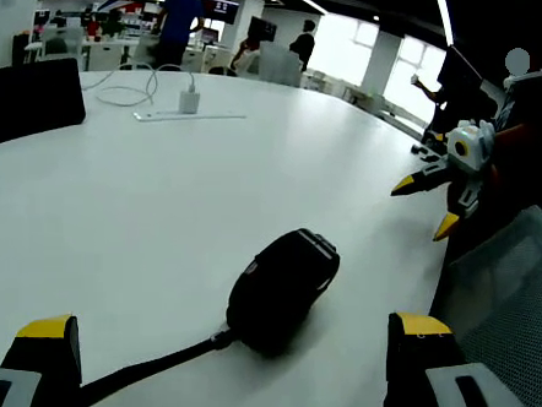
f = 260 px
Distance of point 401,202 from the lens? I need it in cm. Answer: 53.4 cm
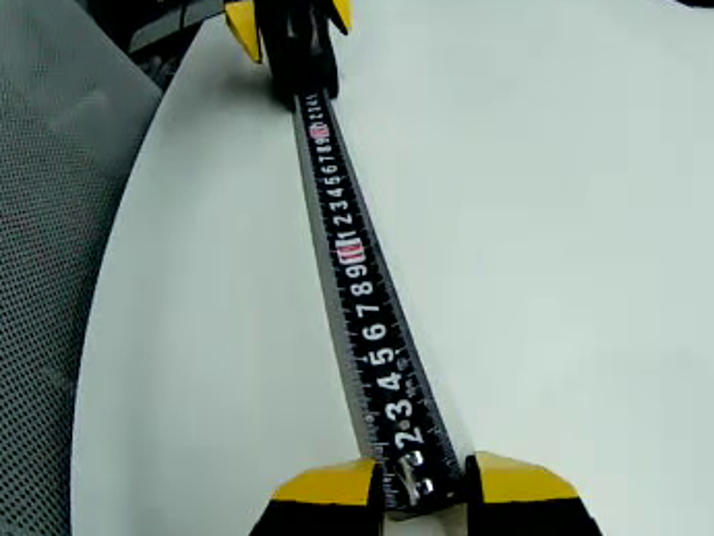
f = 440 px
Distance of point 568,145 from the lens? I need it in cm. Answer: 21.0 cm
